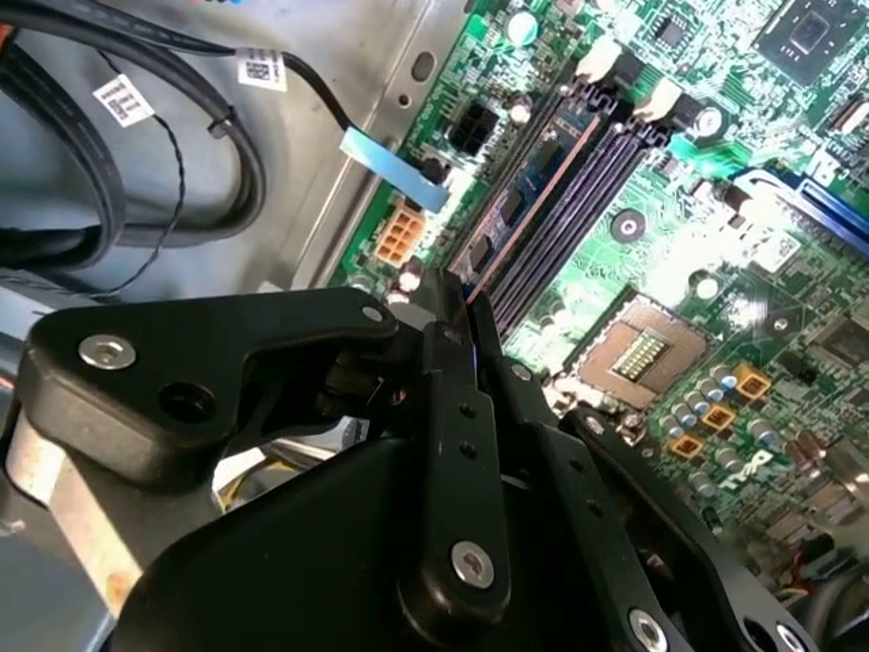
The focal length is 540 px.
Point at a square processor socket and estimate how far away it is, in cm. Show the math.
Location: (644, 349)
Edges: (614, 397), (667, 310)
Size in the image = sqrt((667 - 614)**2 + (397 - 310)**2) = 102 px
Physical size ~ 4.1 cm
Distance from the camera = focal length * physical size / size in the image = 540 * 4.1 / 102 = 21.7 cm
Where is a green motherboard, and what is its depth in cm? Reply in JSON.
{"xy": [704, 315], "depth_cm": 20.0}
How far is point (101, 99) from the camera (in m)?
0.172
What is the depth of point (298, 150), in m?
0.186
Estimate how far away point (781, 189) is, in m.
0.160
